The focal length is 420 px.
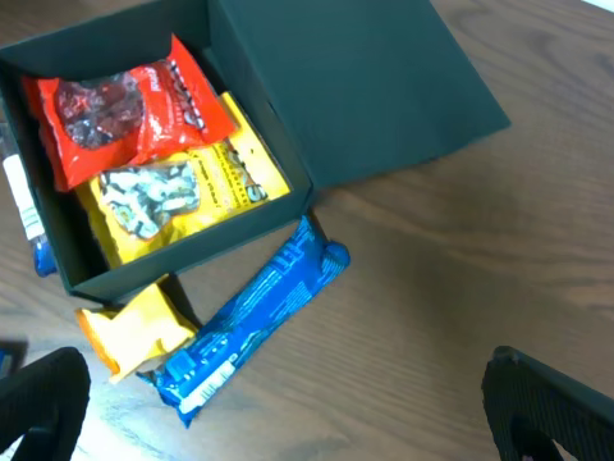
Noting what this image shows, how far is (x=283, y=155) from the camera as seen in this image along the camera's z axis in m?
0.33

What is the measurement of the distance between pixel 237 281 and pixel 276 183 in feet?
0.29

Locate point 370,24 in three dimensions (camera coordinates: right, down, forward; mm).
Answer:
(65, -212, 430)

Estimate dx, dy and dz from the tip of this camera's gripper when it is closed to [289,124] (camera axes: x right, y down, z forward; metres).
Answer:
(-0.007, -0.116, 0.224)

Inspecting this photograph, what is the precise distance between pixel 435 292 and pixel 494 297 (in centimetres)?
5.5

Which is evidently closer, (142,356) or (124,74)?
(142,356)

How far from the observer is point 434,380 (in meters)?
0.35

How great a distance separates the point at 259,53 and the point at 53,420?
309mm

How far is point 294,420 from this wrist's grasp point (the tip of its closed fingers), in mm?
261

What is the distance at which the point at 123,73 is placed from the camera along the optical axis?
0.33 meters

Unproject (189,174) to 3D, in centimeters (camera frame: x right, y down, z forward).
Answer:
(-9.2, -4.4, 32.2)

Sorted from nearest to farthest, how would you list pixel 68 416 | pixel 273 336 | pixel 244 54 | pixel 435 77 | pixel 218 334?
pixel 68 416
pixel 218 334
pixel 244 54
pixel 273 336
pixel 435 77

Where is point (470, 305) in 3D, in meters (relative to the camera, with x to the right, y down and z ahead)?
(0.143, 0.066, 0.376)

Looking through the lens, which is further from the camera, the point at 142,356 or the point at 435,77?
the point at 435,77

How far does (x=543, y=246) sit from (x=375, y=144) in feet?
0.60

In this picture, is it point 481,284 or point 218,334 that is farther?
point 481,284

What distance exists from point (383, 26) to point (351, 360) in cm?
33.3

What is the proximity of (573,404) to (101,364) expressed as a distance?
12.99 inches

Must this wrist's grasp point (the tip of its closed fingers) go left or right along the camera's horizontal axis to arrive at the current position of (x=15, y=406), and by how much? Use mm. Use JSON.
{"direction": "left", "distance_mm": 46}

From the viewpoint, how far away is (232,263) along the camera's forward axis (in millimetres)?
351

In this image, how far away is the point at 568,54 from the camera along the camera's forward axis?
0.47 m

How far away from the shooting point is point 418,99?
0.42 meters

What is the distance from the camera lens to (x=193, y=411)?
0.29 meters

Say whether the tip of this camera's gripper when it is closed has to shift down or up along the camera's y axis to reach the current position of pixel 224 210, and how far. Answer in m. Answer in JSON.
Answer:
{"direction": "up", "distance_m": 0.050}

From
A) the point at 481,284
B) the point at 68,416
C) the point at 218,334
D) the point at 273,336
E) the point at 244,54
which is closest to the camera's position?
the point at 68,416

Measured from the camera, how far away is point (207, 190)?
1.062 ft

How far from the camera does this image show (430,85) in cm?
42.4
